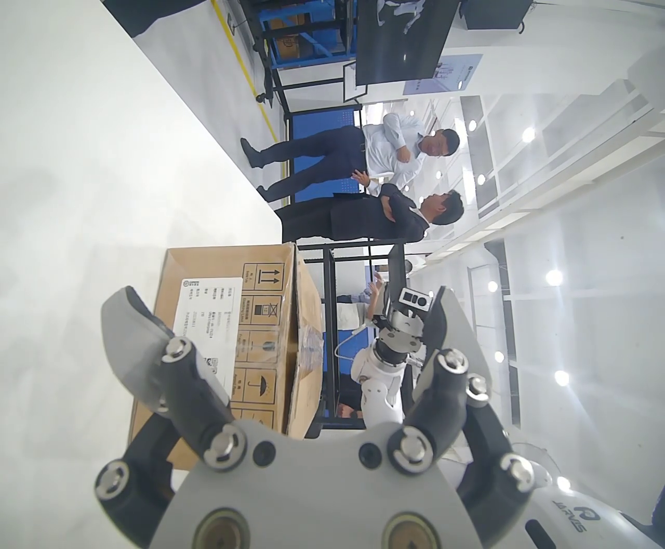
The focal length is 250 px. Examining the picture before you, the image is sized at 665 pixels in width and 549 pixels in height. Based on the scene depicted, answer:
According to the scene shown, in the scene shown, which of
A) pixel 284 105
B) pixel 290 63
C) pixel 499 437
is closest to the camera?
pixel 499 437

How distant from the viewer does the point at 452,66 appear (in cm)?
274.7

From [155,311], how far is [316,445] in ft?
0.962

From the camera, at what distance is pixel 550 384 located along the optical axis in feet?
13.923

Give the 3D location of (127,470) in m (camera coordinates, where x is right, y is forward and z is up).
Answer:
(-0.052, 0.063, -0.052)

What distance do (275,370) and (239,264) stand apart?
0.125 m

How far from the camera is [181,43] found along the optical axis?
4.022ft

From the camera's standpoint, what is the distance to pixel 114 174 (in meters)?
0.234

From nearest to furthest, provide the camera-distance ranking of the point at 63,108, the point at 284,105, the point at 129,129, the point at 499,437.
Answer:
the point at 499,437 → the point at 63,108 → the point at 129,129 → the point at 284,105

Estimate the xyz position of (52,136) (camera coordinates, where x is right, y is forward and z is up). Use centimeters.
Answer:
(-20.8, 17.5, 11.1)

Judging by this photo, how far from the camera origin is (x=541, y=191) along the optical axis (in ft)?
13.182

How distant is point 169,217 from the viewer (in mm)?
313

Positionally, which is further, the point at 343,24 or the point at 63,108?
the point at 343,24

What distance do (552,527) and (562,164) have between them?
5.426m

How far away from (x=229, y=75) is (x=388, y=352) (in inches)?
89.68

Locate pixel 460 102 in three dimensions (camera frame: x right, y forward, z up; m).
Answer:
(2.731, 4.584, 3.390)

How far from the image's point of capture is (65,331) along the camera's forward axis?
0.187m

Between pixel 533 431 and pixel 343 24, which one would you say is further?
pixel 533 431

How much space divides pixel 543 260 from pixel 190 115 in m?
6.139

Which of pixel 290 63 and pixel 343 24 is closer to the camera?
pixel 343 24

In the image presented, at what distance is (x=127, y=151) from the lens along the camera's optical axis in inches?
9.78

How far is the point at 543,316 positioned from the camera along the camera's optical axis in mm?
4487

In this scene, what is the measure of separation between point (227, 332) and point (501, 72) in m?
4.414
